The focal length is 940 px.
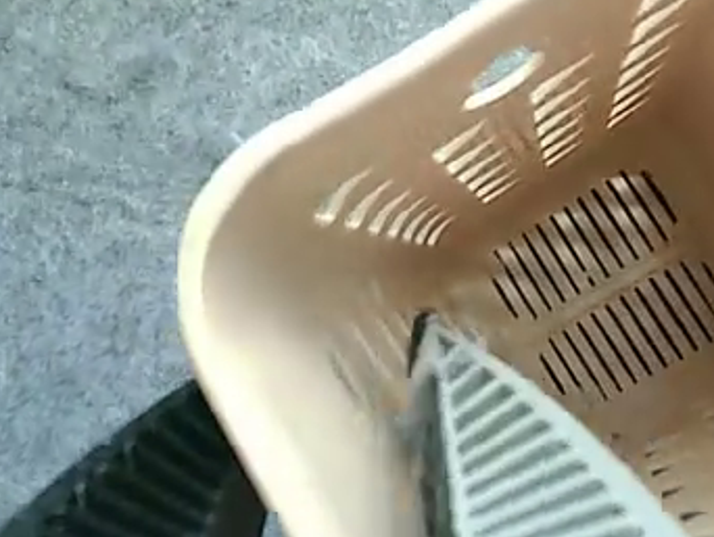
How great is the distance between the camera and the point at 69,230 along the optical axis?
0.861 ft

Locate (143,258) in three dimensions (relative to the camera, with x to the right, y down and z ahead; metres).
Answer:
(-0.059, -0.003, 0.258)

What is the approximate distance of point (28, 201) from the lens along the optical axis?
0.869ft

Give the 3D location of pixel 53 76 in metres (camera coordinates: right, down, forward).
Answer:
(-0.086, -0.054, 0.263)

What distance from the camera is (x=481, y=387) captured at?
0.113 metres

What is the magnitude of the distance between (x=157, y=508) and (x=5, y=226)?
18.9cm

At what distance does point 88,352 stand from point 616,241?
144 millimetres

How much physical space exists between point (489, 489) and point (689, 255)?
14.7 cm

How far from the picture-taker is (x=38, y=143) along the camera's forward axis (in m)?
0.264

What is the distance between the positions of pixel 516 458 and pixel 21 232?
0.658 feet

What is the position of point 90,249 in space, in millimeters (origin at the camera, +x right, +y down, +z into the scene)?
(-74, -5, 261)

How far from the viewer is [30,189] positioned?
0.868ft

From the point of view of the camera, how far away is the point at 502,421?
0.107 metres

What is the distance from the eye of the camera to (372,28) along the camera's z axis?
243 millimetres

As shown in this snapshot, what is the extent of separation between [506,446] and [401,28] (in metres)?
0.161

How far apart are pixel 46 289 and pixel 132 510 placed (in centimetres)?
17.9

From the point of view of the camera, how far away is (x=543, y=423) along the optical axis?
4.15 inches

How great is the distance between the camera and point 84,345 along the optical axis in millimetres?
262

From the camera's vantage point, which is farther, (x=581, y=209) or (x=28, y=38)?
(x=28, y=38)
